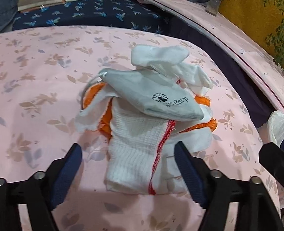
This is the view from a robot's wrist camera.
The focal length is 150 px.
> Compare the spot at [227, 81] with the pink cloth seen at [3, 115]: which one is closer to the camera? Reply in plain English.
The pink cloth seen at [3, 115] is nearer the lens.
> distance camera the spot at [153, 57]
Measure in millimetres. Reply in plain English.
Looks like 143 millimetres.
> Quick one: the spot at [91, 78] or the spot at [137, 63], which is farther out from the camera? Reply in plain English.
The farther one is the spot at [91, 78].
